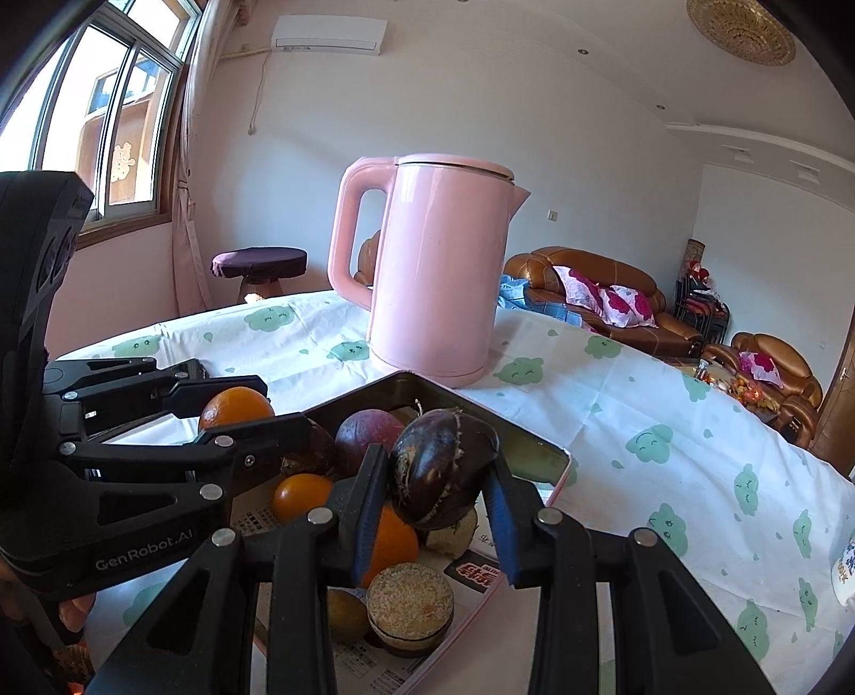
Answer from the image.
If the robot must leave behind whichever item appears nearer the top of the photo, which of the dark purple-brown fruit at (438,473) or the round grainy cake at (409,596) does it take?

The round grainy cake

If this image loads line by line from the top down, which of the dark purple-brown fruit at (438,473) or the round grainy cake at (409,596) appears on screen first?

The dark purple-brown fruit

